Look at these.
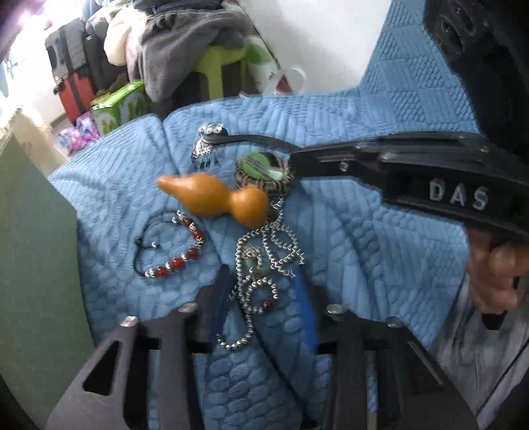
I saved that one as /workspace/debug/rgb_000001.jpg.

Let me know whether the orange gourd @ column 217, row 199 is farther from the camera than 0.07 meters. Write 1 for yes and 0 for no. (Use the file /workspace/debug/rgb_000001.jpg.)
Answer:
1
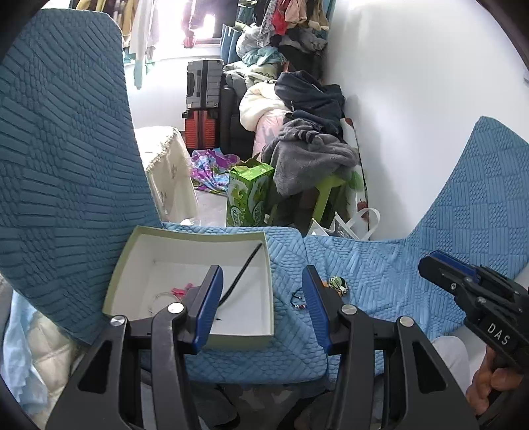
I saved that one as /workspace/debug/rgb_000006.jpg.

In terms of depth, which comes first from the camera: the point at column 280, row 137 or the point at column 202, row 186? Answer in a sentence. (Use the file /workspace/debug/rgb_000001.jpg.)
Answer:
The point at column 202, row 186 is in front.
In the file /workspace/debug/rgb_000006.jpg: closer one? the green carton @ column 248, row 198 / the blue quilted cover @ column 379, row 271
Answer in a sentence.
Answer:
I'd say the blue quilted cover.
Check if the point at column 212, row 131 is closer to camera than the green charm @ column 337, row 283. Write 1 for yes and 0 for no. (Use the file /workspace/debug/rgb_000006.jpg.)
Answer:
0
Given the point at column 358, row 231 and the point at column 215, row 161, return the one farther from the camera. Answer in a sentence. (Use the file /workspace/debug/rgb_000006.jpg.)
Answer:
The point at column 215, row 161 lies farther out.
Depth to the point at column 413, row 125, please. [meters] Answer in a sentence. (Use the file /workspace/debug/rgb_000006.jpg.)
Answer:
It's about 0.546 meters away.
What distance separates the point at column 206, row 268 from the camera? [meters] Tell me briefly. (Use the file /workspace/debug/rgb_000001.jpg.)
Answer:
0.127 meters or so.
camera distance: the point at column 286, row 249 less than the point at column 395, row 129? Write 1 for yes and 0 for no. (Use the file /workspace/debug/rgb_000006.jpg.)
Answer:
1
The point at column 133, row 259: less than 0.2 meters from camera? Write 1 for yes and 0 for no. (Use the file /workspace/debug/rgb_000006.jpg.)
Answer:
0
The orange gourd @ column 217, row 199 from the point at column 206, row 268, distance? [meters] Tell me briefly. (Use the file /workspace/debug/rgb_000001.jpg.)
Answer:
Roughly 0.046 meters.
